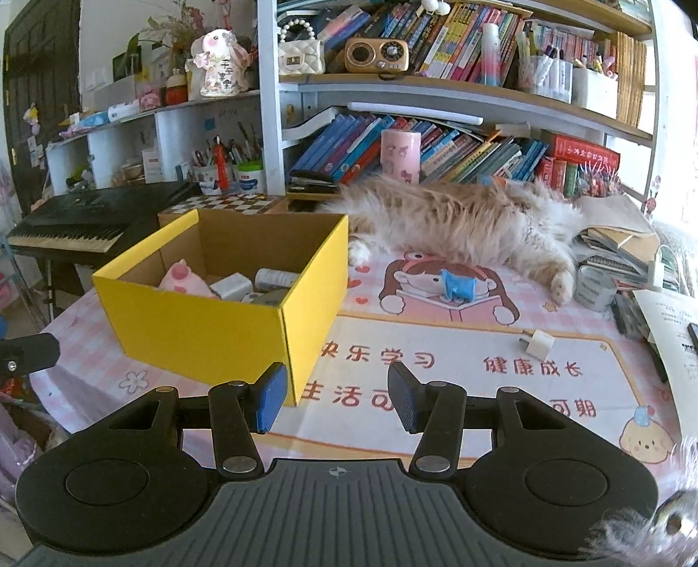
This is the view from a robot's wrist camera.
I need the actual distance from the yellow box at pixel (x=216, y=324) to the white plug at pixel (x=538, y=345), not the on-screen one. (in centimeters) Return JSON.
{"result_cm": 34.9}

How far off is the white plug at pixel (x=538, y=345) from whoever took this picture? (in centimeters) Return JSON.
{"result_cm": 34.1}

Judge whether the yellow box at pixel (x=216, y=324) lies more than 10 cm away from the camera. Return JSON.
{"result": true}

If I'm looking through this camera, how far away is the spot at (x=606, y=215)? (in centimeters) Return JSON.
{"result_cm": 51.1}

Depth of the spot at (x=463, y=153) from the viewer? (in centimeters) Return JSON.
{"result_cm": 69.9}

Kindly provide the distance between the spot at (x=410, y=345) and the spot at (x=394, y=299). (in centimeters) Return JSON.
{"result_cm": 9.6}

Range to the spot at (x=394, y=299)? (in centimeters) Return JSON.
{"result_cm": 45.7}

